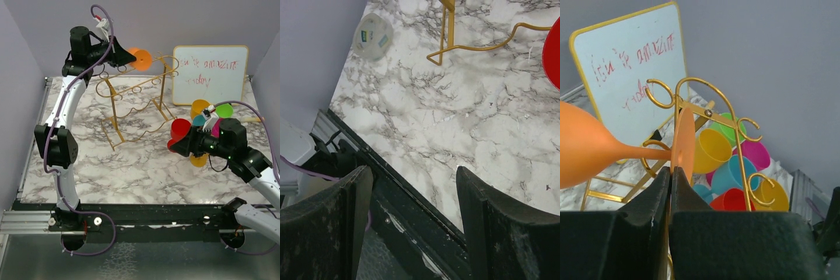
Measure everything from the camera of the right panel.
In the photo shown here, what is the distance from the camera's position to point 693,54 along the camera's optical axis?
800 millimetres

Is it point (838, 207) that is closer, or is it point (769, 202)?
point (838, 207)

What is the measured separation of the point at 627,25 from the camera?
446 millimetres

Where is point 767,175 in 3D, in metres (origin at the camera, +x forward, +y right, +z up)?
(0.820, 0.238, -0.124)

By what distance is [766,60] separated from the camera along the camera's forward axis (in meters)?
0.728

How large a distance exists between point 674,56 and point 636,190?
385 millimetres

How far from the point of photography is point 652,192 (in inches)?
3.82

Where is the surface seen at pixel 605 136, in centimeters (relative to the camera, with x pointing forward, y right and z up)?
(13.7, -5.8, 0.2)

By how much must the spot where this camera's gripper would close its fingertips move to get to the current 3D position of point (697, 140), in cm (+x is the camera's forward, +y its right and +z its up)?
(32.6, 1.3, 2.0)

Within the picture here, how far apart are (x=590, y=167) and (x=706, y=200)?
50.3 centimetres

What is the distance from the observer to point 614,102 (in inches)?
17.87

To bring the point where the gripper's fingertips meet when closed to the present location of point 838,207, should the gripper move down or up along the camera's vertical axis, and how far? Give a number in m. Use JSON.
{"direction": "down", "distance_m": 0.090}

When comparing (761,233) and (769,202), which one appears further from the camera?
(769,202)

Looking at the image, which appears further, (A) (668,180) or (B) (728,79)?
(B) (728,79)

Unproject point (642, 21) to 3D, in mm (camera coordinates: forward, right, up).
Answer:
(482, -124, 254)

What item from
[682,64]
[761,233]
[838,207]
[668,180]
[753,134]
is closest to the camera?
[761,233]

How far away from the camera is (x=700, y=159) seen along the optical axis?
18.94 inches

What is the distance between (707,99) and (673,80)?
0.834 ft

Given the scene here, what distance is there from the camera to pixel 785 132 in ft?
2.776

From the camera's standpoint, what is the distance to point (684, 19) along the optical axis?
0.743m

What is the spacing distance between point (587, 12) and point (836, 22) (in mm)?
600

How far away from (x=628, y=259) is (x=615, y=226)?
13 mm

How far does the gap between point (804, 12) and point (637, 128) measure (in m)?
0.535

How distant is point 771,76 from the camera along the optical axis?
74.9 cm

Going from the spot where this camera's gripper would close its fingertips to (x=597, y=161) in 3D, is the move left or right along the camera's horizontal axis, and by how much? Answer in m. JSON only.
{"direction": "left", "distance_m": 0.045}

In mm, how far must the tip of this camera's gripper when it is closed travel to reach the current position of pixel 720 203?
295

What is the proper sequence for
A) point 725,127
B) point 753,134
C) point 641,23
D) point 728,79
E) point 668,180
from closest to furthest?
point 668,180 < point 641,23 < point 725,127 < point 728,79 < point 753,134
